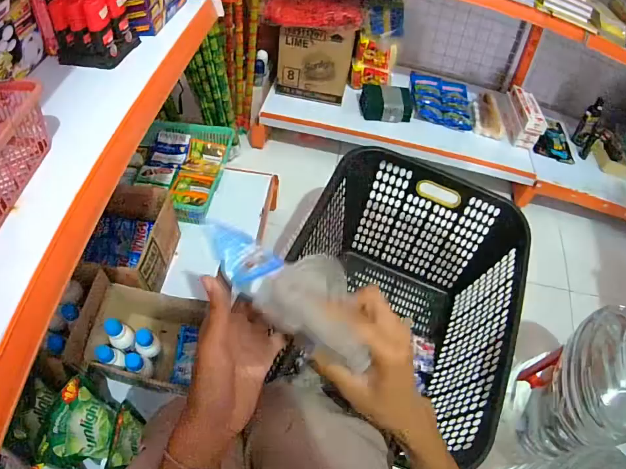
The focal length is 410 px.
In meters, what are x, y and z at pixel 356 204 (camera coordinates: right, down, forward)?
(0.103, -0.068, 0.945)

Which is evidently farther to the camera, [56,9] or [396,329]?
[56,9]

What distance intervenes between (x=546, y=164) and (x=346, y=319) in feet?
3.876

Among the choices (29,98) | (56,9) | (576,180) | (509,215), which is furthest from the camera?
(576,180)

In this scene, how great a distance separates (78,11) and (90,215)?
0.288 metres

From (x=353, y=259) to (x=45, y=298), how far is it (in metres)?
0.841

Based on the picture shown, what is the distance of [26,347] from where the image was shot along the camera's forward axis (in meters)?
0.270

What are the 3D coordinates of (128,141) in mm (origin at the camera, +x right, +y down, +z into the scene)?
(-202, -101, 403)

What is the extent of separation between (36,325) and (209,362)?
0.517 ft

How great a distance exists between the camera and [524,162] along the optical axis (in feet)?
3.779

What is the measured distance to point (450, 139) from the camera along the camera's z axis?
45.39 inches

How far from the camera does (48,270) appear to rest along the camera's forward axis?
0.969ft

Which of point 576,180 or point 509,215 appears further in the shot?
point 576,180

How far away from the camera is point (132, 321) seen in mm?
737

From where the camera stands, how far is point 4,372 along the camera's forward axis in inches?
9.47

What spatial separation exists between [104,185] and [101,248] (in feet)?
1.488

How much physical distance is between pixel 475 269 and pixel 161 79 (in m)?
0.797

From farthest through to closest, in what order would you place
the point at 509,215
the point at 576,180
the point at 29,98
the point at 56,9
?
the point at 576,180, the point at 509,215, the point at 56,9, the point at 29,98

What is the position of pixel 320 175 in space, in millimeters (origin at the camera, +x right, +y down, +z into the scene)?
(21, -169, 1161)

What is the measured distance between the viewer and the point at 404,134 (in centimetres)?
111.8

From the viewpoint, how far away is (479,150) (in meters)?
1.155

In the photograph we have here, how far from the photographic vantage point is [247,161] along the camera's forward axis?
4.024ft
